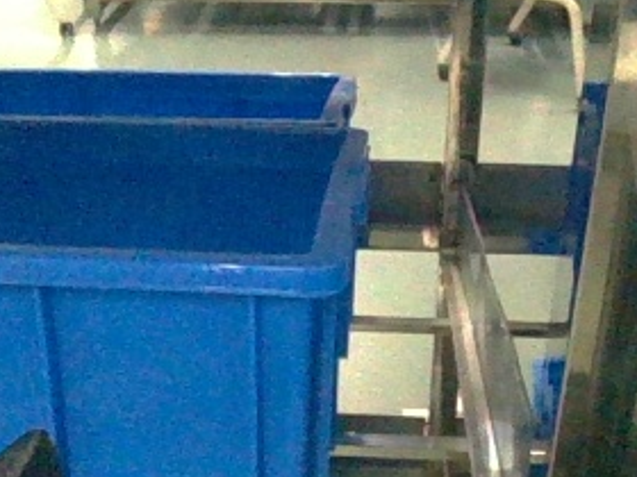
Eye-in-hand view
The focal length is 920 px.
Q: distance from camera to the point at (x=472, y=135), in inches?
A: about 43.3 in
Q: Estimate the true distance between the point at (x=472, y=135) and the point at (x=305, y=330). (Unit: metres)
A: about 0.710 m
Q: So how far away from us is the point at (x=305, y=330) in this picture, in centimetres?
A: about 43.7 cm
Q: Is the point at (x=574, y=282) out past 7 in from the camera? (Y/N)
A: Y
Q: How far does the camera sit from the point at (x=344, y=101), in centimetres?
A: about 94.2 cm
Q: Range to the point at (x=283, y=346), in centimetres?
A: about 44.0 cm
